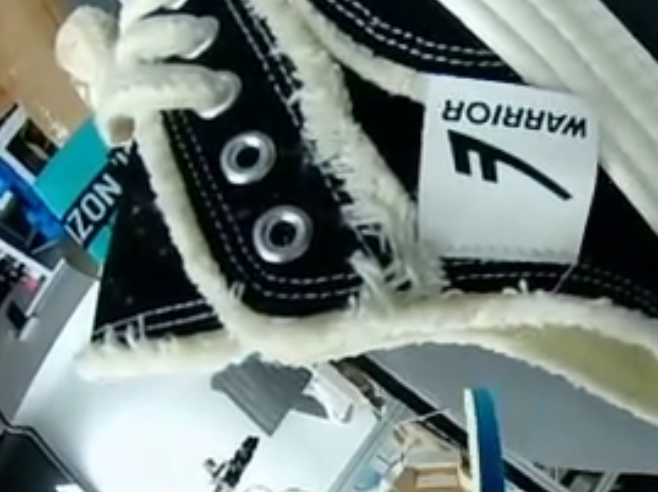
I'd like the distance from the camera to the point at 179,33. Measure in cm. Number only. 11.0
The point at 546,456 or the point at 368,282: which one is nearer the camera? point at 368,282
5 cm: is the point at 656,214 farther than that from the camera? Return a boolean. true
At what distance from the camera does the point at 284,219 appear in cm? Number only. 9.8
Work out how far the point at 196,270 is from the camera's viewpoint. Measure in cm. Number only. 9.4
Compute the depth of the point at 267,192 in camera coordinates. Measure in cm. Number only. 9.9
